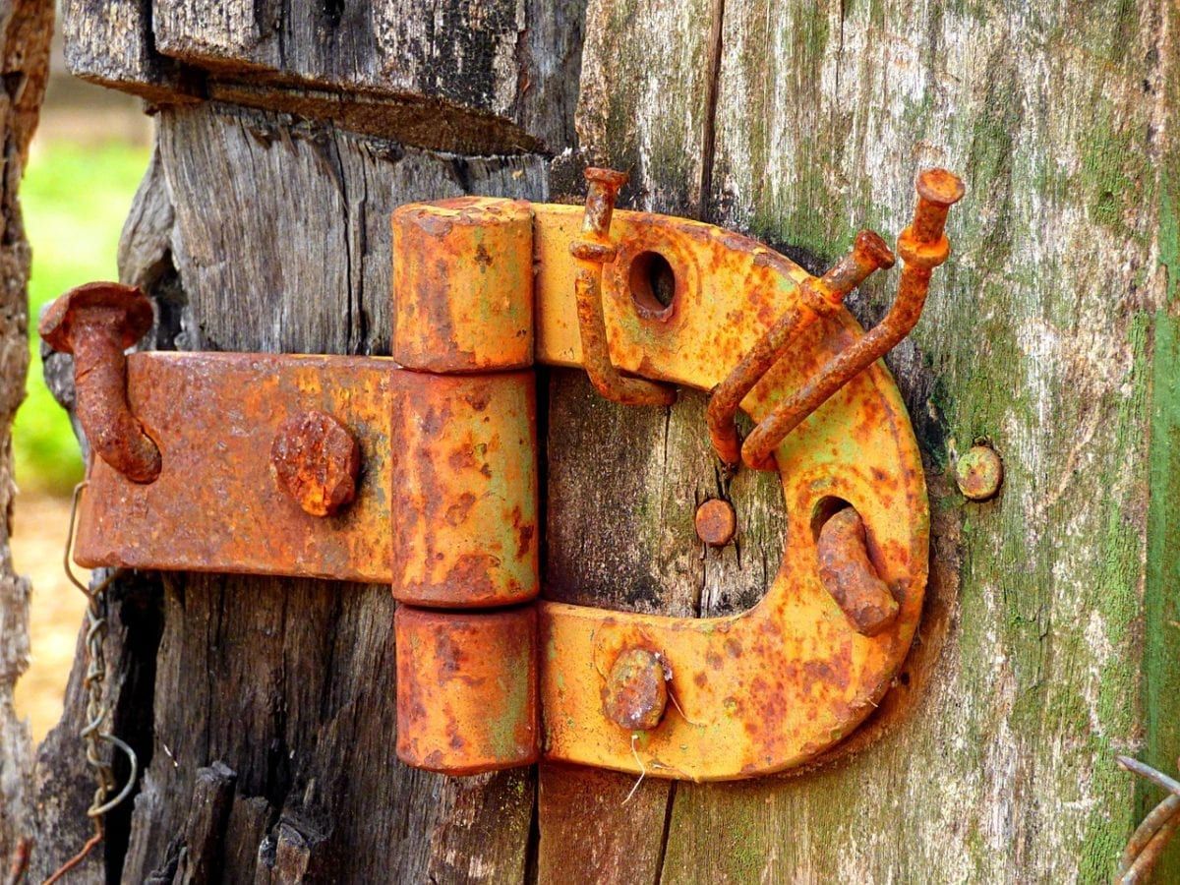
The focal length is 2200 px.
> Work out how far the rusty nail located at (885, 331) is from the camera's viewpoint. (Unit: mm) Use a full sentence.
The depth at the rusty nail located at (885, 331) is 388 mm.
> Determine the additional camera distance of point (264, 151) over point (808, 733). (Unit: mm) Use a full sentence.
Relative to the camera, point (264, 151) is deeper than point (808, 733) by 71 mm.
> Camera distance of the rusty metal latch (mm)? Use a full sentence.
Looking through the camera, the rusty metal latch is about 426 mm away.
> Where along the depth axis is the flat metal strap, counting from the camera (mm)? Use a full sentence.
The photo places the flat metal strap at a depth of 462 mm.
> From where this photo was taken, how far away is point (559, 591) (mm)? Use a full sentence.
The distance between the lens and point (559, 591) is 451 mm.
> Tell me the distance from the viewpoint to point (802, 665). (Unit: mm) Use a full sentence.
The z-distance from the camera to point (802, 665) is 414 mm.
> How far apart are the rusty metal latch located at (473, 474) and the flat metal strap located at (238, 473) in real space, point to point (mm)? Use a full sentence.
The actual distance between the rusty metal latch located at (473, 474) and the flat metal strap located at (238, 473) is close to 63 mm.
